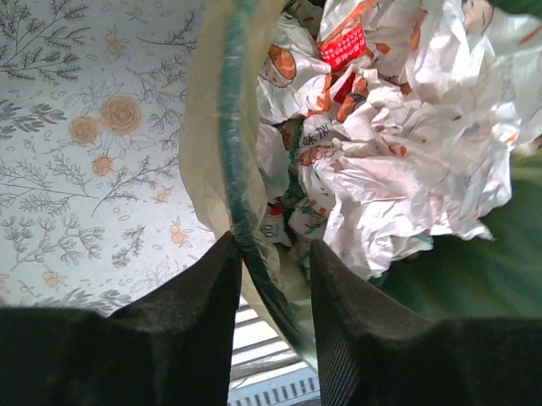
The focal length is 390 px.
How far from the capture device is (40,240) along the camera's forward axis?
41.0 cm

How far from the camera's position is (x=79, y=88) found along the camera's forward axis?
391mm

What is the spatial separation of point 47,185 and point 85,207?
0.043 metres

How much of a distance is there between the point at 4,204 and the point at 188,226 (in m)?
0.188

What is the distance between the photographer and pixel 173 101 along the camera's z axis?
0.403 meters

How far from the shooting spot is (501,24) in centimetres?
23.1

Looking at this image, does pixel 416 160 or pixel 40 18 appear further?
pixel 40 18

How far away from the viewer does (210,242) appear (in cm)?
43.1

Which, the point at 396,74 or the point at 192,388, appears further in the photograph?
the point at 396,74

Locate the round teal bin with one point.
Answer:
(230, 132)

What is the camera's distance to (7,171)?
397 millimetres

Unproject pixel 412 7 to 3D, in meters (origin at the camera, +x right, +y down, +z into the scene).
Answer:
(0.083, -0.115, 0.223)

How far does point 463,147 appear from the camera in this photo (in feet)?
0.739

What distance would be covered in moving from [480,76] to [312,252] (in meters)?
0.177

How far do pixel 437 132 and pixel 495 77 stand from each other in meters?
0.051

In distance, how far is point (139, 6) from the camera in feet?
1.268

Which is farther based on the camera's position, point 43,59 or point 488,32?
point 43,59

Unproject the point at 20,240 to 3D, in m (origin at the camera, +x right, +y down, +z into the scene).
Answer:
(-0.263, 0.039, 0.408)
